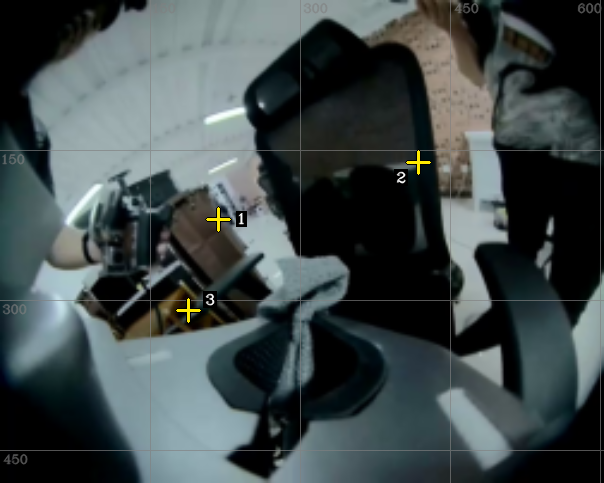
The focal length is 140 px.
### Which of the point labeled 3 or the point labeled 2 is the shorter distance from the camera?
the point labeled 2

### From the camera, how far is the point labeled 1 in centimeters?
76.7 cm

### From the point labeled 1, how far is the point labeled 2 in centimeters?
91.3 cm

